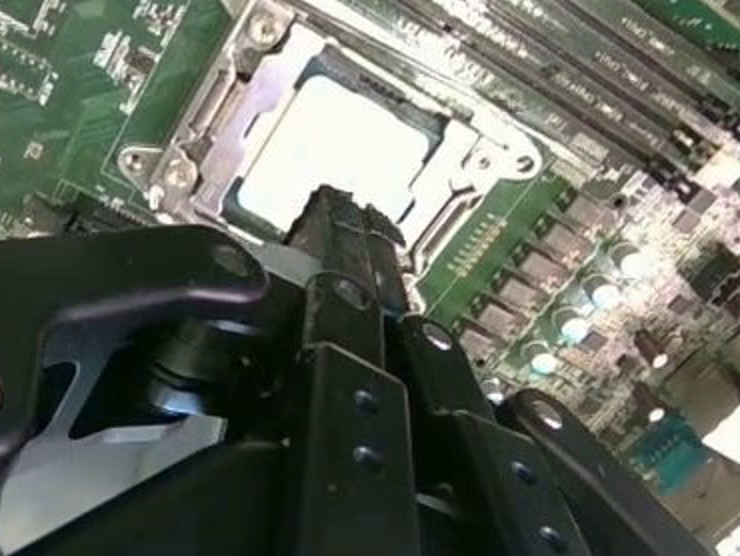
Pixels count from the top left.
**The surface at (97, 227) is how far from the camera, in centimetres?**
22.1 cm

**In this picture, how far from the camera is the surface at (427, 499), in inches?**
3.8 in

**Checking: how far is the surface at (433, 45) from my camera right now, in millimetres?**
208 mm

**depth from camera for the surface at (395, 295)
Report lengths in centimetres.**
13.6 cm

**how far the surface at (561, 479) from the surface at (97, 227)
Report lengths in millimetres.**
158 mm

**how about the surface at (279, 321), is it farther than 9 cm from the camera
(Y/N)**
Y

